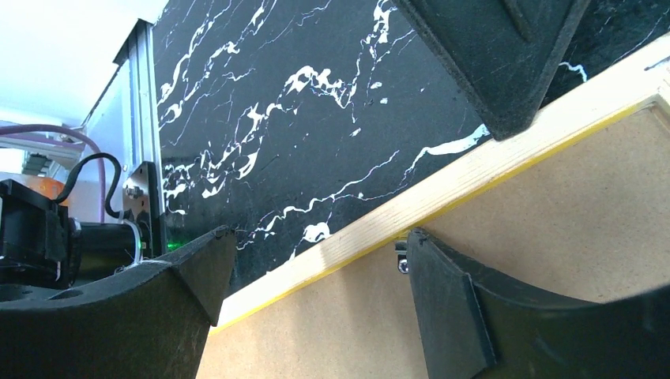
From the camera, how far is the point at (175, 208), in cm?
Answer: 32.7 cm.
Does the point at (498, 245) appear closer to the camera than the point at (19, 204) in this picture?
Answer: Yes.
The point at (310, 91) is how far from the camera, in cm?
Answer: 22.6 cm.
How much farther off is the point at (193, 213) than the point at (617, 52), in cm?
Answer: 18.0 cm.
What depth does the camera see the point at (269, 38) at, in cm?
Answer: 26.4 cm.
